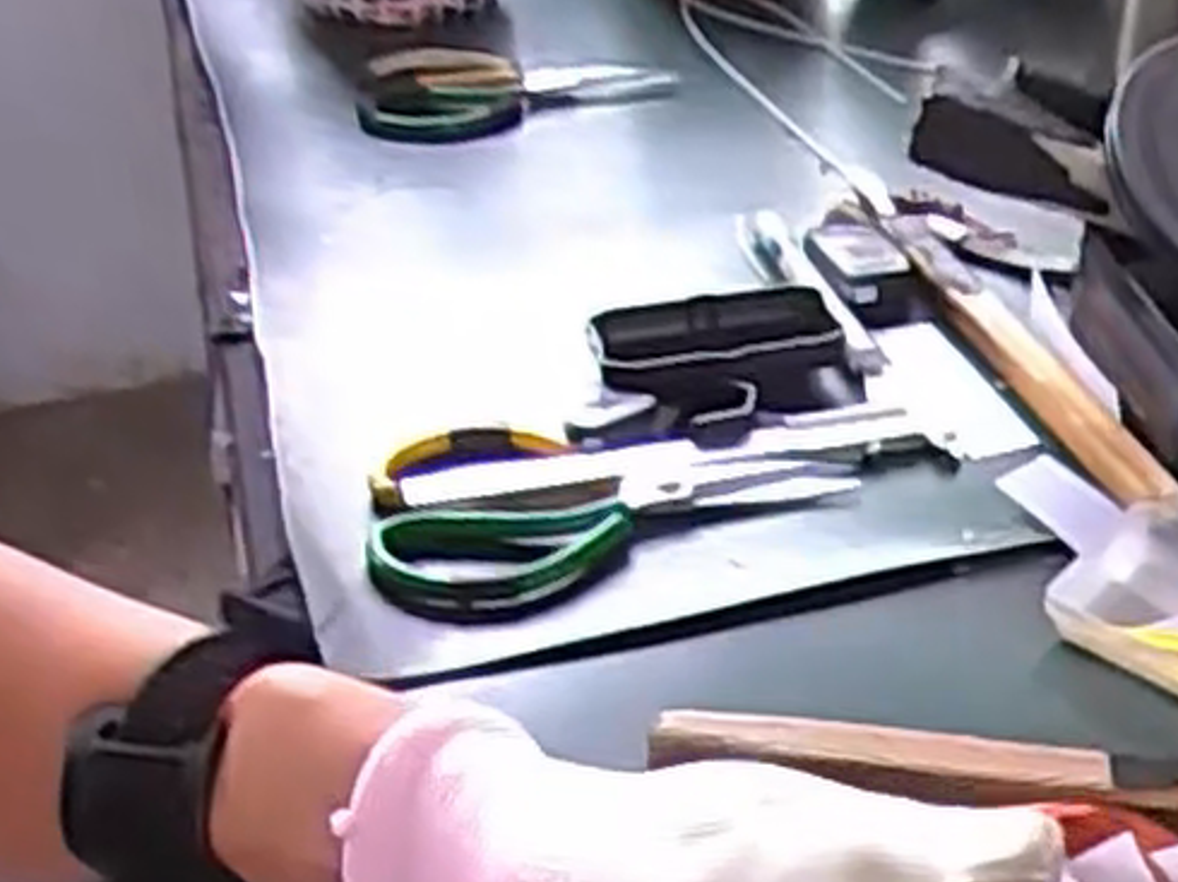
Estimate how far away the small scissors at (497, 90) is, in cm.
101.3
